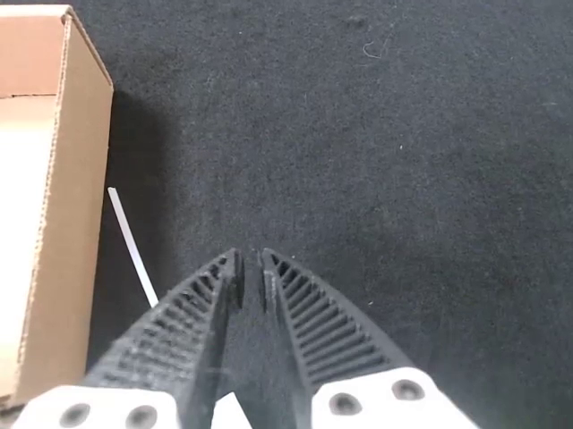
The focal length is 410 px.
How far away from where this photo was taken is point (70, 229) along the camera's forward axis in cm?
15.4

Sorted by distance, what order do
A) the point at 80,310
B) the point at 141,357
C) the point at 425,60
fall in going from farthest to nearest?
1. the point at 425,60
2. the point at 80,310
3. the point at 141,357

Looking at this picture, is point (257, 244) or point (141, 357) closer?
point (141, 357)

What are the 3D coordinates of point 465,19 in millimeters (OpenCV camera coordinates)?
(107, -111, 237)

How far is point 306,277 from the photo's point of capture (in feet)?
0.375

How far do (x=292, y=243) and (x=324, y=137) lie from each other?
0.059 metres

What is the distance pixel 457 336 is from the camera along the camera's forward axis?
0.566 feet

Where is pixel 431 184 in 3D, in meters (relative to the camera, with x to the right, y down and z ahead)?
(0.073, -0.012, 0.198)

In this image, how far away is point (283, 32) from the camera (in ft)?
0.759

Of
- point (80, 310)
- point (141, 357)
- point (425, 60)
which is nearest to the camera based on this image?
point (141, 357)

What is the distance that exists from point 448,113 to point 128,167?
0.543 feet

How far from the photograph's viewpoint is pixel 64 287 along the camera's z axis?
14.8 cm

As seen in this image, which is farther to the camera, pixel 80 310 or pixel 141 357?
pixel 80 310

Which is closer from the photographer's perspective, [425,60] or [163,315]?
[163,315]

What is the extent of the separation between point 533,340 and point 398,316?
0.187 ft

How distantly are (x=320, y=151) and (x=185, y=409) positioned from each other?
0.149 meters

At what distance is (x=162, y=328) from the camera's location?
0.317 ft

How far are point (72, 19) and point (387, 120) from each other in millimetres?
150

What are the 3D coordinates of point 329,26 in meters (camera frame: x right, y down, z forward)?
(0.028, -0.105, 0.233)

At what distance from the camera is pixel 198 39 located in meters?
0.229

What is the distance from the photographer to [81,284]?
0.164 meters

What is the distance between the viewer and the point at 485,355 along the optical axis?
0.170 m

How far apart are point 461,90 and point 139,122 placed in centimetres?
17.1
